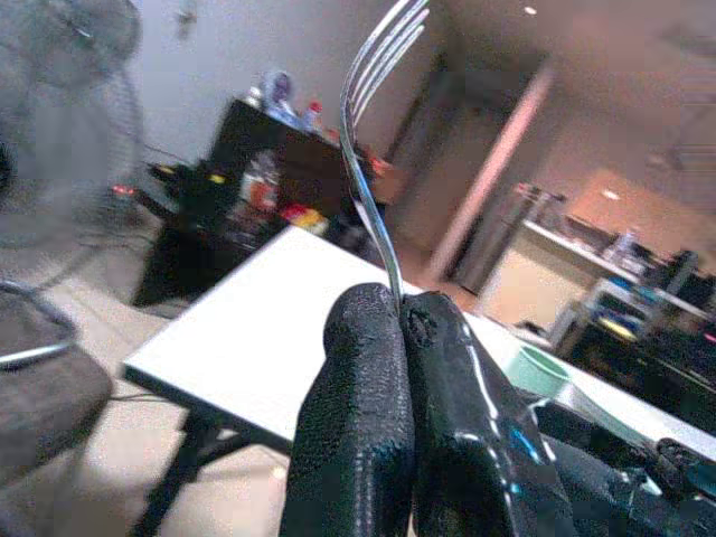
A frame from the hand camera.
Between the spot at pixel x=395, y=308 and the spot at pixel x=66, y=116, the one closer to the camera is the spot at pixel x=395, y=308.
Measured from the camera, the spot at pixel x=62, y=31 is 53.5 centimetres away.
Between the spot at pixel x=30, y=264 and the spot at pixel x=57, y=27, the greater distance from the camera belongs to the spot at pixel x=30, y=264.
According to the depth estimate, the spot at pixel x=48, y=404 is 63.5 centimetres from the camera.
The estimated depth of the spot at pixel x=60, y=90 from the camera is 55.7 centimetres.
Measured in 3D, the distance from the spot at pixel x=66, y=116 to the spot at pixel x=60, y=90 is 3.3 centimetres.
